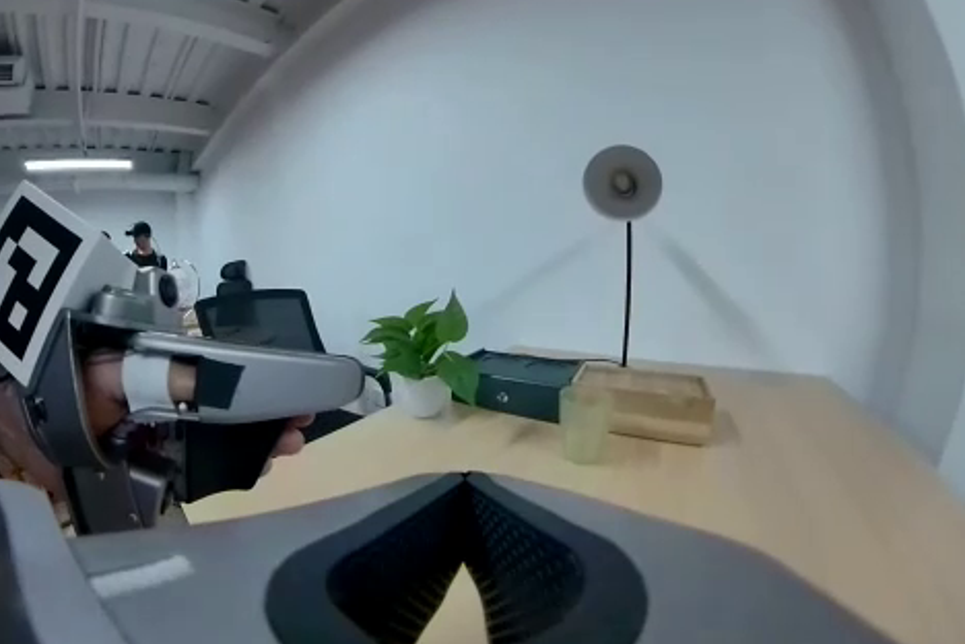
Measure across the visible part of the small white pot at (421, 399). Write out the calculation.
Physical size ≈ 9.6 cm
Edges: (395, 395), (449, 398)
Size in pixels = √((449 - 395)² + (398 - 395)²) = 54 px
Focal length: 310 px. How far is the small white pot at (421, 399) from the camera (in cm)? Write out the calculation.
Distance from the camera = focal length × physical size / size in pixels = 310 × 9.6 / 54 = 55.1 cm
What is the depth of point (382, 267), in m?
1.375
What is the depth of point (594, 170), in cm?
48.8
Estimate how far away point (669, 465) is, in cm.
36.9
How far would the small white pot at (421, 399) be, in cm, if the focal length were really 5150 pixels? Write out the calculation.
Distance from the camera = focal length × physical size / size in pixels = 5150 × 9.6 / 54 = 915.6 cm
